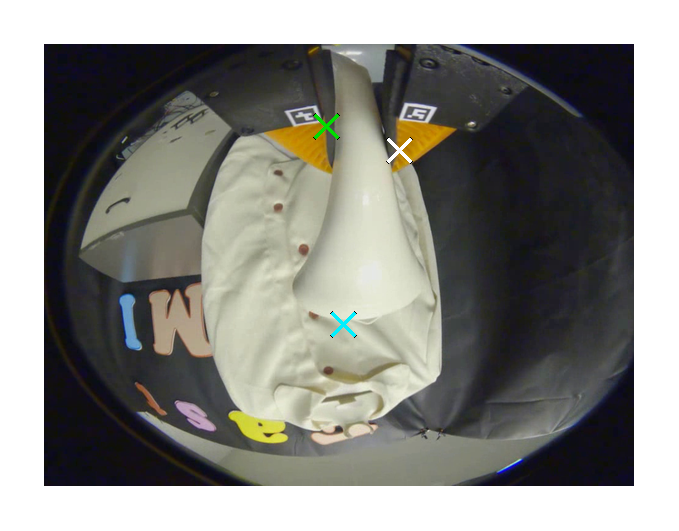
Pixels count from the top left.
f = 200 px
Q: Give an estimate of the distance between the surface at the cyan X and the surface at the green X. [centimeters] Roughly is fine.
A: 22
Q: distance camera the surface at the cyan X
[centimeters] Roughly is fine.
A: 22
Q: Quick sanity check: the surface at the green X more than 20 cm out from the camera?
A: No.
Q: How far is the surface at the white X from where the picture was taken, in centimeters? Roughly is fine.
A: 9
